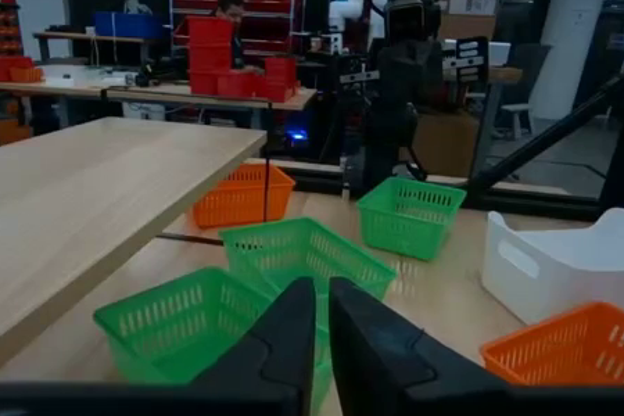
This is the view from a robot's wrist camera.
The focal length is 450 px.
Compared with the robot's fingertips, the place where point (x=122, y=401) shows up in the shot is lower.
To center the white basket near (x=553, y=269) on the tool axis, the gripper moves 22.3 centimeters right and 11.6 centimeters down.
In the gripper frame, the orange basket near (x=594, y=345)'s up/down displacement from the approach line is 16.4 centimeters down.
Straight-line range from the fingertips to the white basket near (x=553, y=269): 36.1 centimeters.
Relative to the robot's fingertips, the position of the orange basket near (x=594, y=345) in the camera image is lower.
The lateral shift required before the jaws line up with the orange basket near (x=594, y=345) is 24.2 centimeters right.
